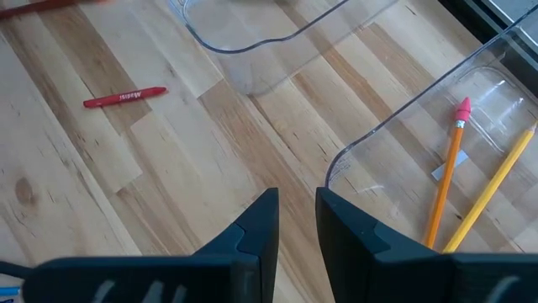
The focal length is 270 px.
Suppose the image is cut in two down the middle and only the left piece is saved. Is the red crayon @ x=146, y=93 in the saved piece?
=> yes
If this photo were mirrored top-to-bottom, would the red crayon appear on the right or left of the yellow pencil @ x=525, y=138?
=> left
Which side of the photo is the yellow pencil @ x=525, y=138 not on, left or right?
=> left
